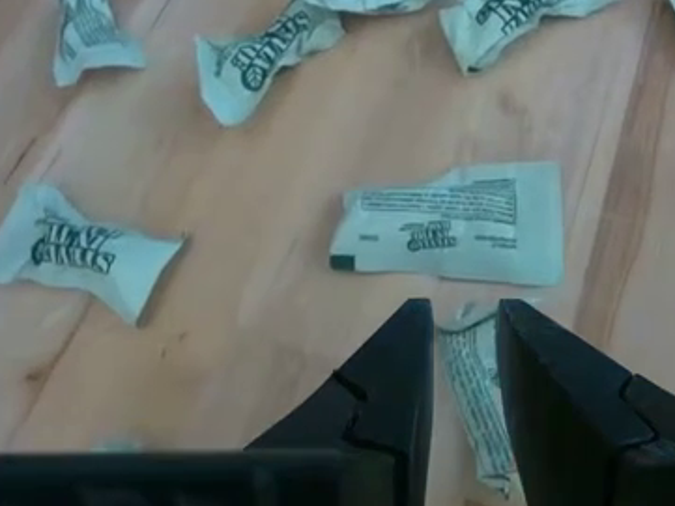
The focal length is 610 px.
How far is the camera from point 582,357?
0.260ft

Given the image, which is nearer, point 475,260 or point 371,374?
point 371,374

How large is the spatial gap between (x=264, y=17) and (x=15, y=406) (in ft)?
0.47

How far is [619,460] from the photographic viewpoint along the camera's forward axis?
0.06 metres

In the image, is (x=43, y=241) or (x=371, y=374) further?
(x=43, y=241)

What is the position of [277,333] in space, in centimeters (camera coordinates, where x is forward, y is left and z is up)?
(16.7, 1.5, -2.1)

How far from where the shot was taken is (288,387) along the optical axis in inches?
6.31

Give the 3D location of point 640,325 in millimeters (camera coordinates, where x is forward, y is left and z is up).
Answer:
(142, -74, -18)

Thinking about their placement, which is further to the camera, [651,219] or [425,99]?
[425,99]

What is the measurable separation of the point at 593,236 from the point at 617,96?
0.04 m

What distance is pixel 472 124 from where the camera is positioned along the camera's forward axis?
0.17 metres

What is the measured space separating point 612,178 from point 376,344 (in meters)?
0.10

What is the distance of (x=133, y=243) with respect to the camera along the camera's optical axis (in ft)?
0.60

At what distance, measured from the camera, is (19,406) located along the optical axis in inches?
7.07

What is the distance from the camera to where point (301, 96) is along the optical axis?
19.5 cm

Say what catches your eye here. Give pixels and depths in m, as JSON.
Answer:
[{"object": "flat packet", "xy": [451, 219], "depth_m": 0.159}, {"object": "sachet", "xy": [477, 400], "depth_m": 0.137}]

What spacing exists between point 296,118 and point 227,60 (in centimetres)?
2.8

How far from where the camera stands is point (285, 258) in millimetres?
175
